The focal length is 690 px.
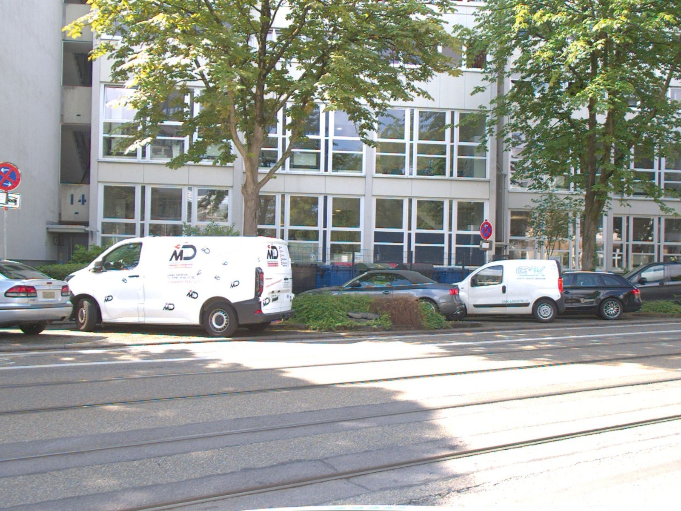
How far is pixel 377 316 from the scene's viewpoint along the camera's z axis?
1547 cm

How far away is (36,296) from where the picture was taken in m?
12.5

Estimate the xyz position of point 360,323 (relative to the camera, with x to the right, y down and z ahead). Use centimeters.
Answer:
(44, 145, 1545)

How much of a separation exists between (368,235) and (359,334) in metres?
15.5

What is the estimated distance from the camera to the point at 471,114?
2663cm

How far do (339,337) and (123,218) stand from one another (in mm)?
19230

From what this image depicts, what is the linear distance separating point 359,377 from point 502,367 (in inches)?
86.2

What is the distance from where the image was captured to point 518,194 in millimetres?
34173

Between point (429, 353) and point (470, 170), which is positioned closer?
point (429, 353)

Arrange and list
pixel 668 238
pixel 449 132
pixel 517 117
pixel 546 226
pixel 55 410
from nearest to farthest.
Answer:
pixel 55 410
pixel 517 117
pixel 449 132
pixel 546 226
pixel 668 238

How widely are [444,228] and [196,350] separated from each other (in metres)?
20.4

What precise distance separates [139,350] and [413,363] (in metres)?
4.37

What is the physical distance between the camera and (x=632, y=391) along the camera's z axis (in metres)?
7.71

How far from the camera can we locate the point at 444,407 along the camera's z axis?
21.9ft

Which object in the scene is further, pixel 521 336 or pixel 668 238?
pixel 668 238

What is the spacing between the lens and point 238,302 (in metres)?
13.4

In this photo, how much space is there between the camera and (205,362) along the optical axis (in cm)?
934

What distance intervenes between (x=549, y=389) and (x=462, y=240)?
74.0 ft

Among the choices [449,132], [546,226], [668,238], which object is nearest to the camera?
[449,132]

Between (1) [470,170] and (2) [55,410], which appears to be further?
(1) [470,170]

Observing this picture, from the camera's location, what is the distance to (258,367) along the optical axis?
29.5 feet

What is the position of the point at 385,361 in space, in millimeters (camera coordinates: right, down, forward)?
(637, 1425, 9698)

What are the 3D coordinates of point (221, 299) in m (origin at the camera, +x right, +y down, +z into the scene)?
(-2.33, 0.82, 13.51)
